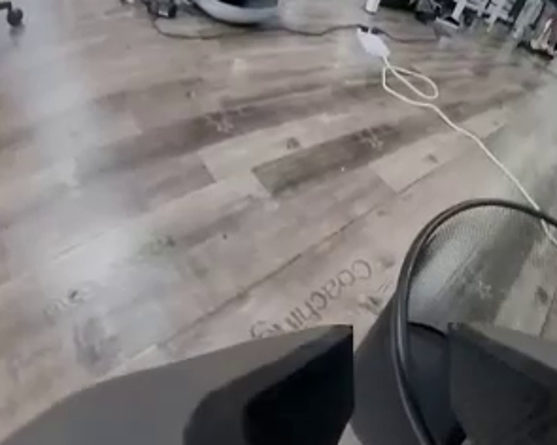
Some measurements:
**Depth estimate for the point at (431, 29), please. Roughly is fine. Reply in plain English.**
Roughly 1509 mm from the viewpoint.

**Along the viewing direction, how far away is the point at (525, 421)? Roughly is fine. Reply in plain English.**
Approximately 53 mm.

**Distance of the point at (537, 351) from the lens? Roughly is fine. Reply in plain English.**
I'd say 58 mm.

